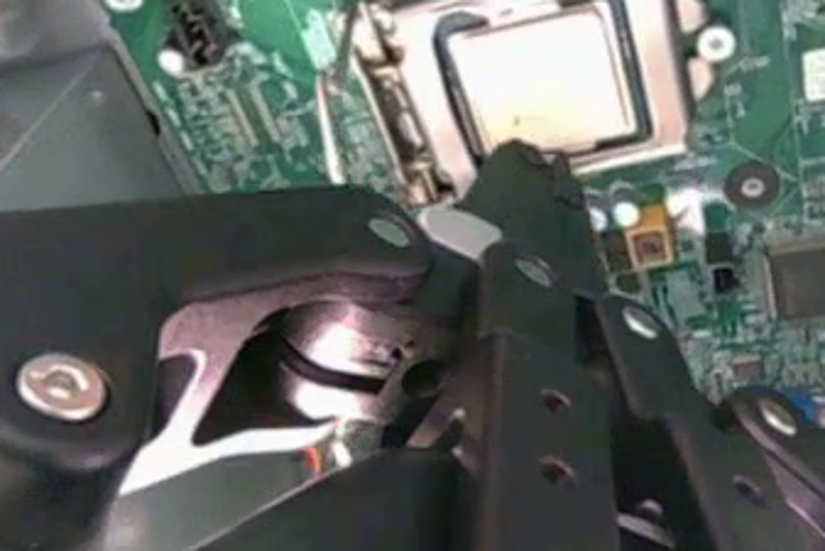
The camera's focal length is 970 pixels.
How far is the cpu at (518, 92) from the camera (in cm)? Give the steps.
Physical size ≈ 3.4 cm
Edges: (461, 106), (623, 68)
Size in the image = √((623 - 461)² + (106 - 68)²) = 166 px
Depth = focal length × physical size / size in the image = 970 × 3.4 / 166 = 19.9 cm
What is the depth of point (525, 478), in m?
0.081
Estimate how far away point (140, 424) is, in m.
0.074
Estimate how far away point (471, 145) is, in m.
0.211
